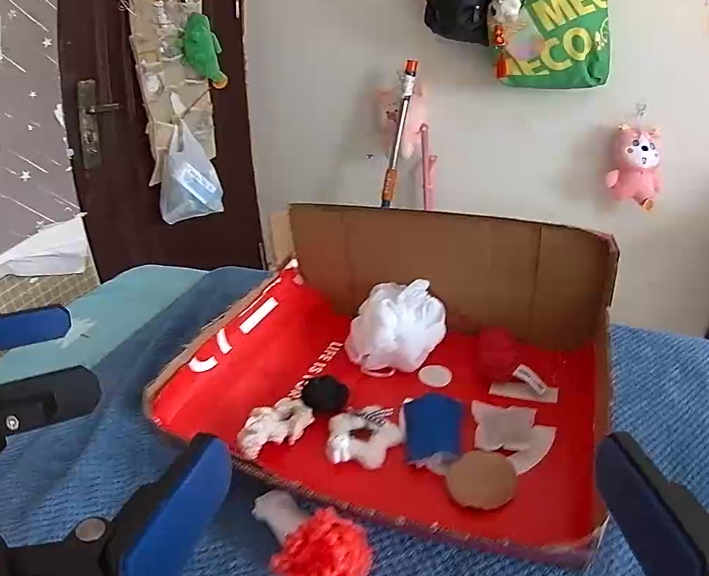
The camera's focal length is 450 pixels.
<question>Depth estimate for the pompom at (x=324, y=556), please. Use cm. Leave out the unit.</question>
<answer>20.8</answer>
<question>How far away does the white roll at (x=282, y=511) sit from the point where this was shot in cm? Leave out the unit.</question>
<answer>28.5</answer>
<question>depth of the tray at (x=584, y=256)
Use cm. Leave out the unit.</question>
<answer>38.1</answer>
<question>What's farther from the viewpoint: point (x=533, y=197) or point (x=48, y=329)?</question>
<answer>point (x=533, y=197)</answer>
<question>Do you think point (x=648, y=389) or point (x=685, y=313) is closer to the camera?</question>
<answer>point (x=648, y=389)</answer>
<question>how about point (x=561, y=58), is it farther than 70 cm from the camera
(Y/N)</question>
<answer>Y.</answer>
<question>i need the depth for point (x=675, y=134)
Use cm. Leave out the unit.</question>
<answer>100.3</answer>
